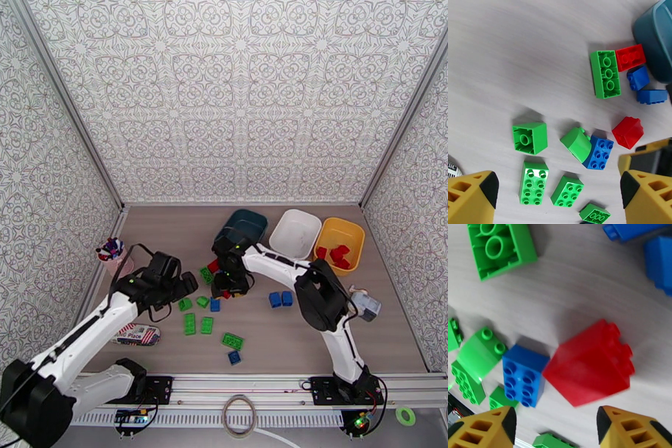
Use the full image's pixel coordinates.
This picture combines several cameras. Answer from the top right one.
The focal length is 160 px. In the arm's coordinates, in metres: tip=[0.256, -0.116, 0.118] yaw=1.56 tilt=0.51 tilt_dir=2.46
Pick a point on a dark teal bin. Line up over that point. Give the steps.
Dark teal bin: at (665, 40)
Going straight down, the gripper lands at: (530, 146)
Offset right in the image ≈ 0.328 m
Offset up in the image ≈ 0.206 m
Image right, in the arm's axes = (cos(yaw), sin(yaw)) = (cos(1.56), sin(1.56)) = (0.011, 1.000)
Image up, in the arm's axes = (-sin(yaw), cos(yaw)) = (-1.000, 0.011)
Move = offset right · image right + offset up · image up = 0.328 · (0.011, 1.000) + 0.206 · (-1.000, 0.011) = (-0.202, 0.330) m
Goal = tip + move = (0.256, -0.116) + (-0.202, 0.330) = (0.054, 0.214) m
Length of the move = √((-0.202)² + 0.330²) = 0.387 m
Lined up to begin with (within 0.02 m)? 0.387 ≥ 0.02, so no
